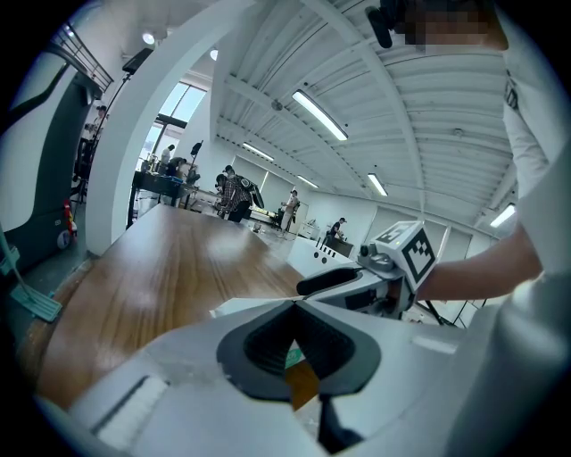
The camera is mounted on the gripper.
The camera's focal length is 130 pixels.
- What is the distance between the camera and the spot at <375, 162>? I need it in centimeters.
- It's about 265.3 centimeters away.
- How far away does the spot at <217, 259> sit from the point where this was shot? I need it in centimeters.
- I'd estimate 38.4 centimeters.
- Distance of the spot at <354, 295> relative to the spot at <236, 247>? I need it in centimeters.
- Close to 48.8 centimeters.
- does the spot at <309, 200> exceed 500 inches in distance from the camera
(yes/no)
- No.
